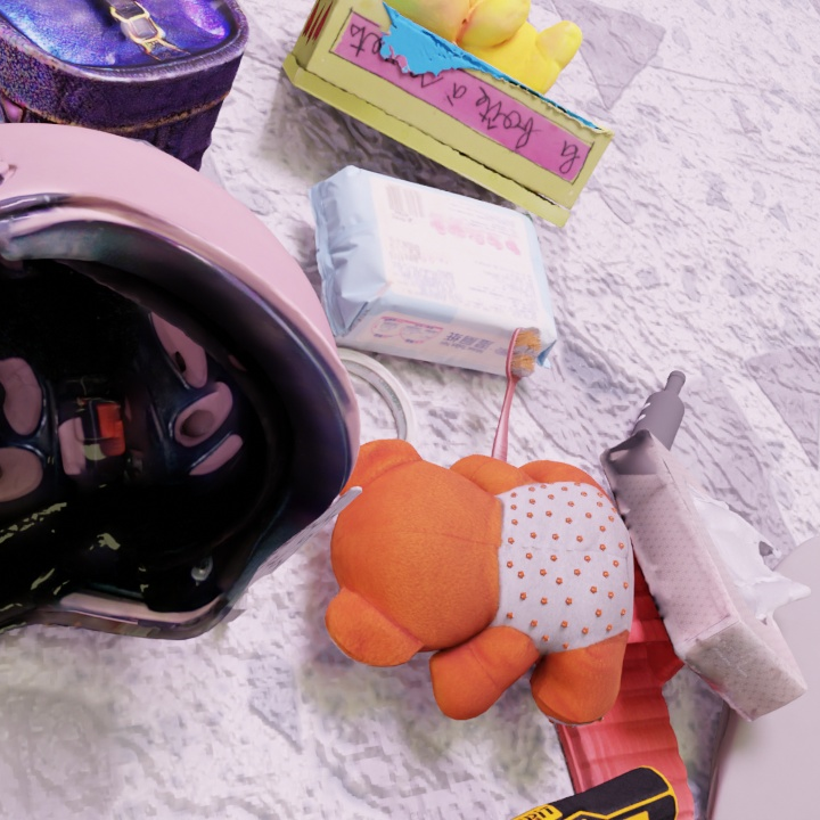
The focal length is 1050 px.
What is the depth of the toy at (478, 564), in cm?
58.5
